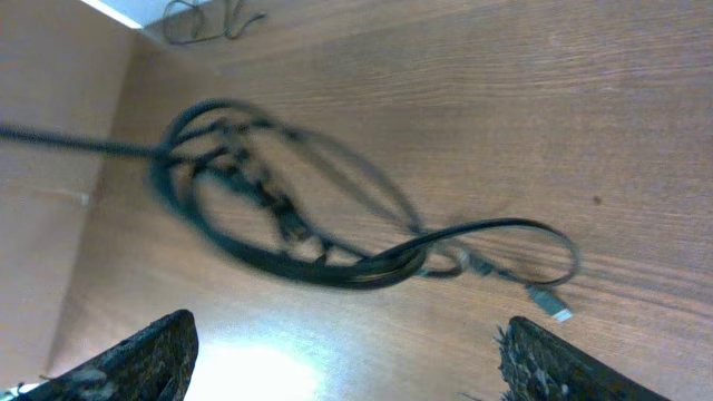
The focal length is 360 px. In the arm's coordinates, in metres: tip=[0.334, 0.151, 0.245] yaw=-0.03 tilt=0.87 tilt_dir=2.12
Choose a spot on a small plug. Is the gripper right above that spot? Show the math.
Small plug: pixel (543, 296)
Where the gripper would land: (518, 309)
Error right in the picture: about 0.020 m
Error up in the picture: about 0.010 m
Picture right, in the arm's axes = (cos(yaw), sin(yaw)) = (cos(-0.03), sin(-0.03)) = (1.000, -0.030)
Picture up, in the arm's axes = (-sin(yaw), cos(yaw)) = (0.030, 1.000)
Move = error right * picture right + error up * picture up = 0.020 * (1.000, -0.030) + 0.010 * (0.030, 1.000) = (0.020, 0.009) m
Target = tip + move = (0.334, 0.151) + (0.020, 0.009) = (0.354, 0.160) m
Distance to move = sqrt(0.020^2 + 0.009^2) = 0.022 m
Lined up (within 0.02 m)? 0.022 >= 0.02, so no
